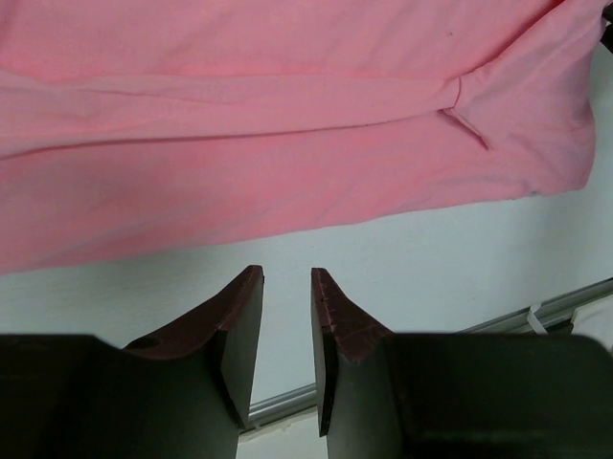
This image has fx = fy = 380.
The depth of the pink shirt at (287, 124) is 0.23 m.
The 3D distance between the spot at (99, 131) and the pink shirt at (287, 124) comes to 0.10 m.
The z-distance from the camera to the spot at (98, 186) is 0.19 m.
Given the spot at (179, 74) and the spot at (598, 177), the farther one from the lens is the spot at (598, 177).
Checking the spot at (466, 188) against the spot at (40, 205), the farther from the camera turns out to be the spot at (466, 188).
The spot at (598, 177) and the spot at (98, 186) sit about 0.52 m from each other.
